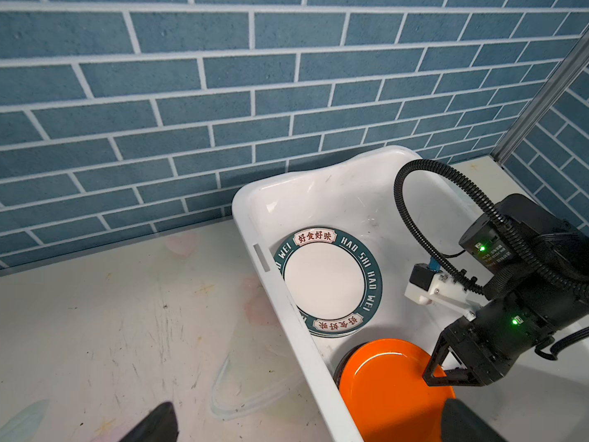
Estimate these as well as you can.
Question: How far does the camera sit from the orange plate seen at <385, 401>?
(A) 347 mm
(B) 190 mm
Answer: A

Question: I'd like to know how much farther the point at <467, 153> is than the point at <324, 296> from where the camera is.
(A) 48 mm
(B) 312 mm
(C) 167 mm
(D) 89 mm
Answer: B

Question: Where along the depth axis is the point at <297, 420>, counting from the camera?
(A) 341 mm
(B) 183 mm
Answer: A

Question: how much farther is the point at <34, 402> compared to the white plastic bin seen at <298, 345>
(A) 53 mm
(B) 36 mm
(C) 77 mm
Answer: C

Question: Where along the depth axis is the point at <552, 231>, counting from the camera?
(A) 226 mm
(B) 517 mm
(C) 149 mm
(D) 341 mm
Answer: A

Question: What's the length of the vector from the white plastic bin seen at <298, 345> to the orange plate seen at <385, 401>?
(A) 186 mm
(B) 62 mm
(C) 322 mm
(D) 108 mm
Answer: A

Question: Report the depth value at the point at <315, 373>.
(A) 508 mm
(B) 247 mm
Answer: B

